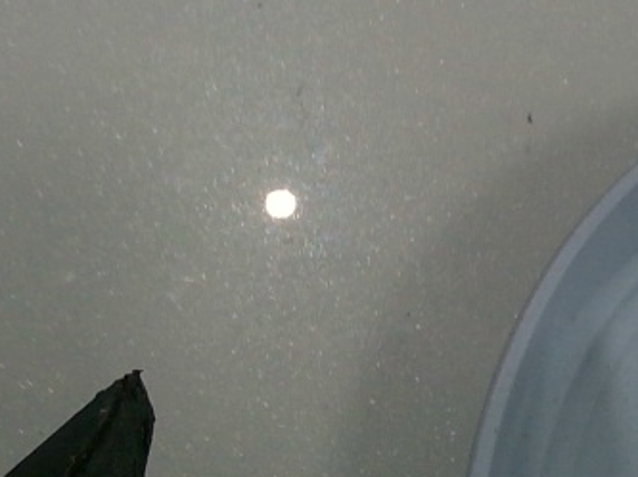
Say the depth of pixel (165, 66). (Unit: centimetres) 16.9 cm.
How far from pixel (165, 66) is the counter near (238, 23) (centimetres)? 1.9 cm.
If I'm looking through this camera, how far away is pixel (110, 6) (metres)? 0.177 m.
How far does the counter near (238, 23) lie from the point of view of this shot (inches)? 6.8 in.
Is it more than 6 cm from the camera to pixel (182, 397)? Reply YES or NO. YES.
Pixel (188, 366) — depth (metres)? 0.140 m.
